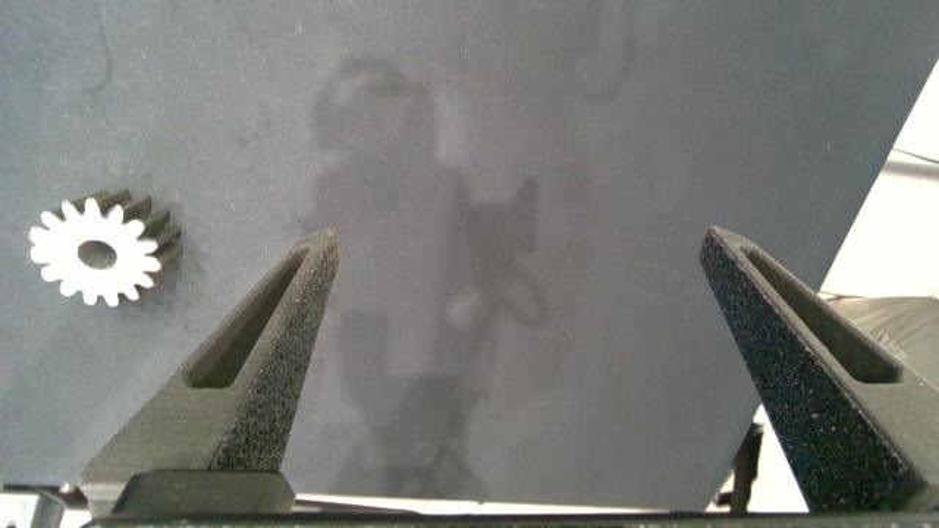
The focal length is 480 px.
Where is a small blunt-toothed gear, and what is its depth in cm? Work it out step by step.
Position in the image: (106, 244)
Endpoints: (92, 195), (120, 295)
Apparent size = sqrt((120 - 92)^2 + (295 - 195)^2) = 104 px
True size: about 4.8 cm
Distance from the camera = focal length * true size / apparent size = 480 * 4.8 / 104 = 22.2 cm
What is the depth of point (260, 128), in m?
0.240
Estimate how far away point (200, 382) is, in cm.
7.9
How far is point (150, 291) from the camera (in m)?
0.255
